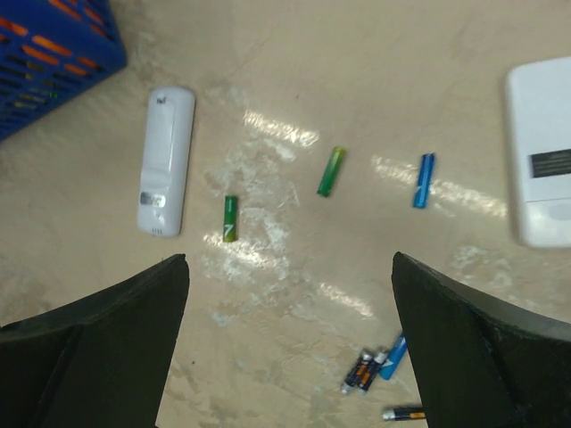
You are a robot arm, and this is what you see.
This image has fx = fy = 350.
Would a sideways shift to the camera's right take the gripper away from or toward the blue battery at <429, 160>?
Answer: toward
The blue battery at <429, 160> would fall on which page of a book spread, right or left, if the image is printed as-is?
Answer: right
